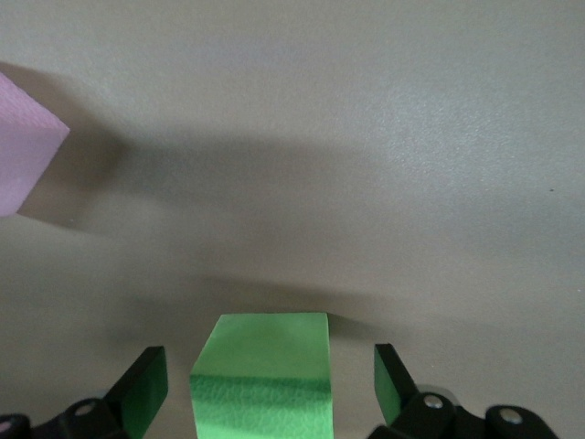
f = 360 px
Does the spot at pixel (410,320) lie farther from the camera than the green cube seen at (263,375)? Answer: yep
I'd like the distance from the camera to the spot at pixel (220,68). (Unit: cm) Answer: 17cm
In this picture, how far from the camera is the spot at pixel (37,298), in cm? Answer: 21cm
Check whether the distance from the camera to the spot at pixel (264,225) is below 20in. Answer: yep
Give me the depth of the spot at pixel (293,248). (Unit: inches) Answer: 7in
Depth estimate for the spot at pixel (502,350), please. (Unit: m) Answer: 0.19m
